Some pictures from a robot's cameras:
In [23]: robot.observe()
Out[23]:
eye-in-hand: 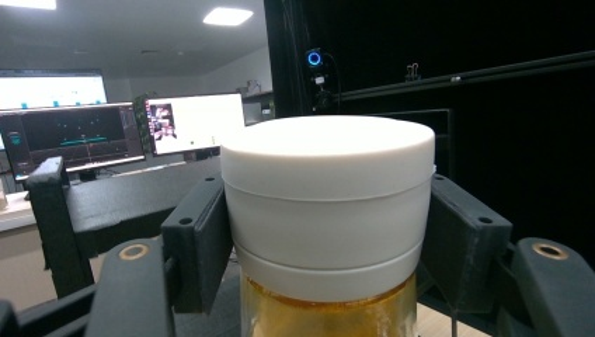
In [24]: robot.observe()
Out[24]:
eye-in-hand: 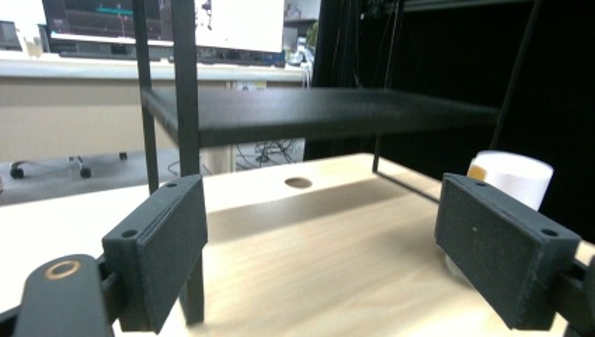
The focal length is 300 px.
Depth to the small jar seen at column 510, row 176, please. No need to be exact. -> 21cm.
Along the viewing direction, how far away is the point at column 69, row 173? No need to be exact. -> 189cm.
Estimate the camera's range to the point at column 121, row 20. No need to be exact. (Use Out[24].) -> 148cm.
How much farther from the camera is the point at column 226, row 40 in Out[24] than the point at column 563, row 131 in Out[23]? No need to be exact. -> 94cm.
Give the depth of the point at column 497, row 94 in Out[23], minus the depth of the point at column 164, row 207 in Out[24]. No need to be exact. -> 77cm.
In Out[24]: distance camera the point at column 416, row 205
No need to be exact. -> 53cm.
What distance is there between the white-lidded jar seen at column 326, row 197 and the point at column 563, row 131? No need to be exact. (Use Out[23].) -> 97cm.
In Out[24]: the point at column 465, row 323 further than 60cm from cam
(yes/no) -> No.
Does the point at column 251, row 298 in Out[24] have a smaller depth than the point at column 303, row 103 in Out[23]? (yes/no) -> Yes.
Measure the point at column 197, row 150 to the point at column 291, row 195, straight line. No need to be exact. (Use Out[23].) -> 181cm.
